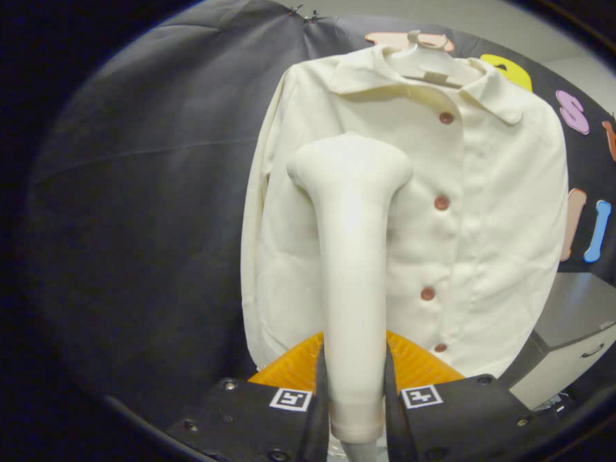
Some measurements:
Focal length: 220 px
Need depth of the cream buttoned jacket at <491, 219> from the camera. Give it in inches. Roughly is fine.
approximately 6 in
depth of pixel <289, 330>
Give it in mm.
approximately 247 mm
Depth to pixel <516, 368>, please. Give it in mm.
approximately 153 mm
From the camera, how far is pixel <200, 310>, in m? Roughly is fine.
approximately 0.37 m
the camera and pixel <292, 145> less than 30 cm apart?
yes
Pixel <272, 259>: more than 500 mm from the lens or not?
no
